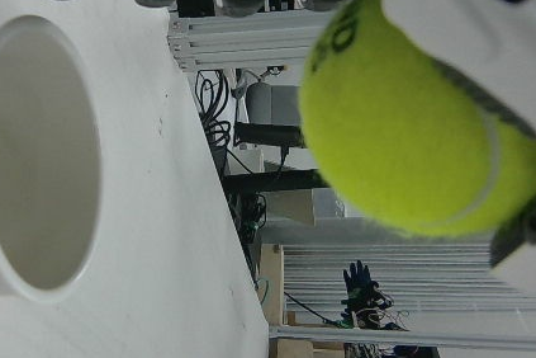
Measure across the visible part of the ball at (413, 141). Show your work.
Real size ≈ 5.7 cm
Endpoints: (317, 43), (497, 226)
Size in the image = sqrt((497 - 317)^2 + (226 - 43)^2) = 257 px
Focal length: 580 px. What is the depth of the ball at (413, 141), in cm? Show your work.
Distance = focal length * real size / size in the image = 580 * 5.7 / 257 = 12.9 cm
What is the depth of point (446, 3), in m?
0.09
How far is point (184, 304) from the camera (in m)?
0.73
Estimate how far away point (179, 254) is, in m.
0.71
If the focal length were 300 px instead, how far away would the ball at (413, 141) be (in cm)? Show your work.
Distance = focal length * real size / size in the image = 300 * 5.7 / 257 = 6.7 cm
